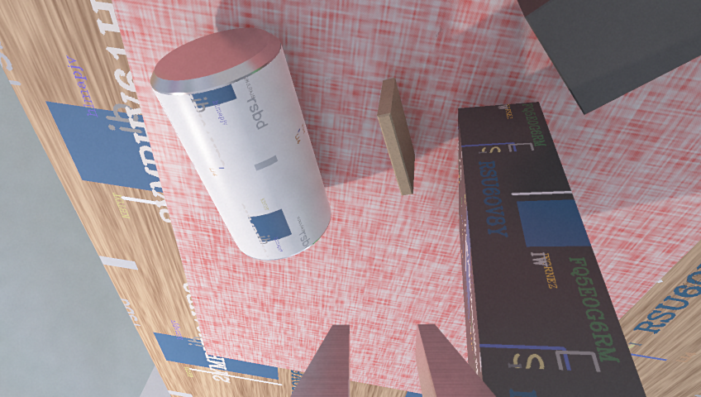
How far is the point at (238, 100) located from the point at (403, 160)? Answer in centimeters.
9.1
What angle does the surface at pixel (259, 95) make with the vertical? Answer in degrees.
37
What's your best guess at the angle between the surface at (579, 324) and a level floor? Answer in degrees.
90
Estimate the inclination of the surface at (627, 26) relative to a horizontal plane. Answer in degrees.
0
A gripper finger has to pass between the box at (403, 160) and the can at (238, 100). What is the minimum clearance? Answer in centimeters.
4.3
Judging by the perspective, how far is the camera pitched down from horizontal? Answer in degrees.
47
